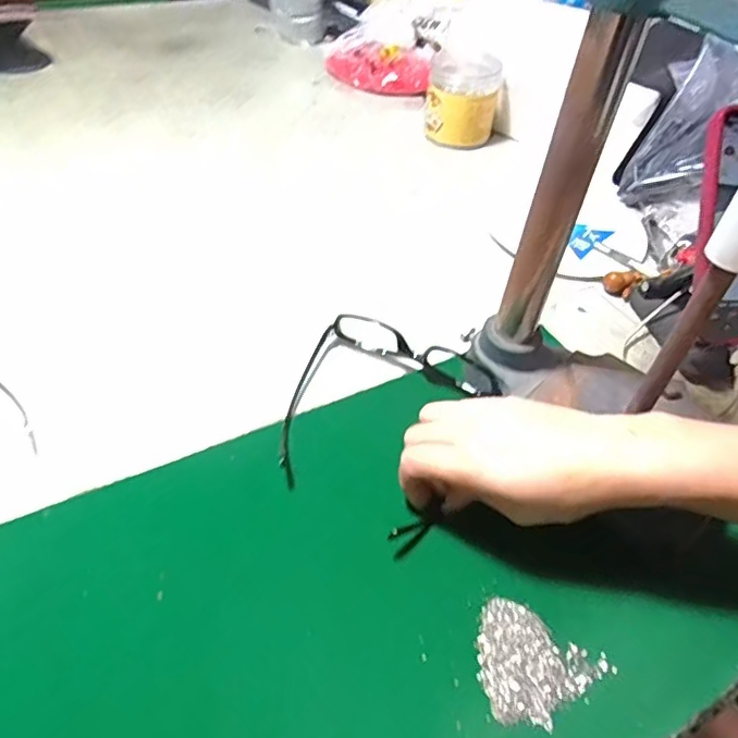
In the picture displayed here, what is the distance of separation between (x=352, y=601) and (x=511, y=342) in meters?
0.209

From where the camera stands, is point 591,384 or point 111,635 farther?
point 591,384

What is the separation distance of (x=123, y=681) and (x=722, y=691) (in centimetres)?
30.7

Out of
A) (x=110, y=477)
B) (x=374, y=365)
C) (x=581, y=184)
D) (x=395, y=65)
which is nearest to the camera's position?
(x=581, y=184)

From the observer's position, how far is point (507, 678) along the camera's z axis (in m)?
0.319

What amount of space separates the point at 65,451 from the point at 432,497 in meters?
0.241

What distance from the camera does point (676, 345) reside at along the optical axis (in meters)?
0.351

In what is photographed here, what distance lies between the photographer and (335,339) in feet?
1.603

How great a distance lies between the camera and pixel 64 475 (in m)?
0.387

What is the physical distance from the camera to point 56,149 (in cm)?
68.1

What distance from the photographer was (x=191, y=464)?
1.298 ft

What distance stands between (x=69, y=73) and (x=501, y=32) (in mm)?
563

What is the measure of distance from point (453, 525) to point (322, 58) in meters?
0.749

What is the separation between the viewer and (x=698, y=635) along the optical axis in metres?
0.340

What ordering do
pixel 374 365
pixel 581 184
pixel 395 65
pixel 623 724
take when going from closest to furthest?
1. pixel 623 724
2. pixel 581 184
3. pixel 374 365
4. pixel 395 65

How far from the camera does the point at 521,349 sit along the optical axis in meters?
0.433

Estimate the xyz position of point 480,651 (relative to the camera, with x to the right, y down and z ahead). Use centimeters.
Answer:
(6.0, 15.2, 32.9)

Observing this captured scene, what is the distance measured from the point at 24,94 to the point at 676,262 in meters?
0.782

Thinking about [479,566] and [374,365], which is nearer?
[479,566]

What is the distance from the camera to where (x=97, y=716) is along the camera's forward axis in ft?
0.963

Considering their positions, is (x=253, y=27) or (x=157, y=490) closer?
(x=157, y=490)

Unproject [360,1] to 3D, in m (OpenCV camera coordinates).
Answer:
(-0.013, -0.590, 0.979)

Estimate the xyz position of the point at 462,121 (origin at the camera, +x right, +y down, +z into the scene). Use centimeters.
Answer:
(11.1, -29.5, 72.6)
